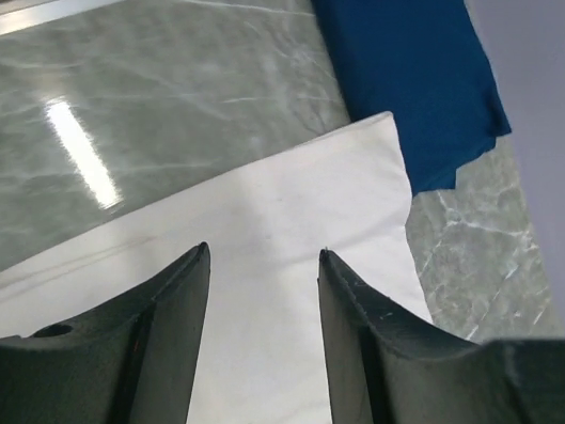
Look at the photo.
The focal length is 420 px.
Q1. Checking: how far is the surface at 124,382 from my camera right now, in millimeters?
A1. 71 mm

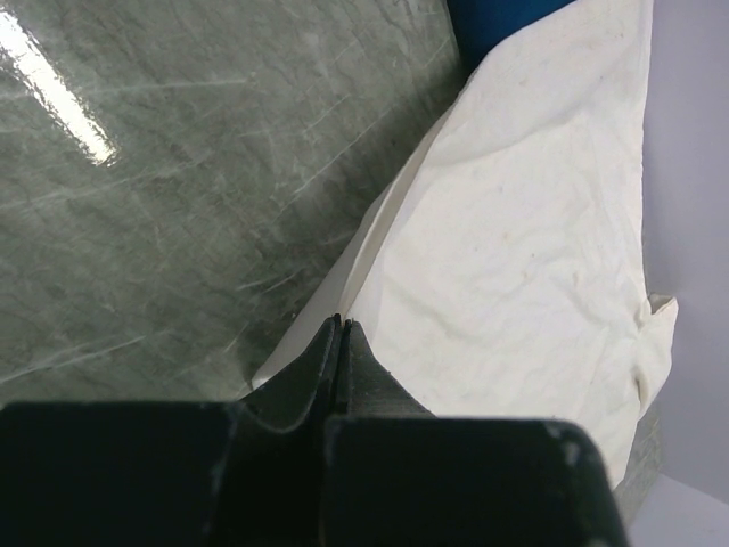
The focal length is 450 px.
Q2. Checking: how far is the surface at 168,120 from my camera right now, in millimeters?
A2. 194 mm

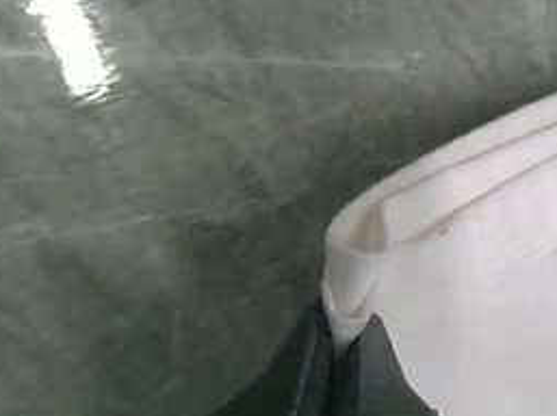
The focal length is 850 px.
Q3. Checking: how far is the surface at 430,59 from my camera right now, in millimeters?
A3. 215 mm

